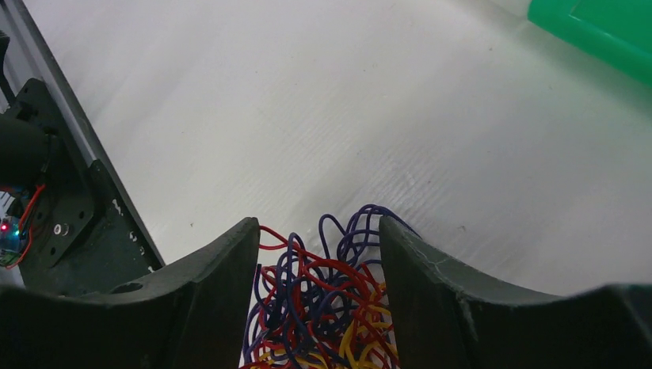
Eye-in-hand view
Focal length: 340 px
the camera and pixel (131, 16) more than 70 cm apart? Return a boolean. false
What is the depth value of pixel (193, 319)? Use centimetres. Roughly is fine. 7 cm or so.
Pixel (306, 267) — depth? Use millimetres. Depth: 169 mm.
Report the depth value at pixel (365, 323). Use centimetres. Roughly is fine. 15 cm.
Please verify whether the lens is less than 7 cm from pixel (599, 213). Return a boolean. false
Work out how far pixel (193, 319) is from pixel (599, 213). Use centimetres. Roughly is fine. The distance is about 16 cm.
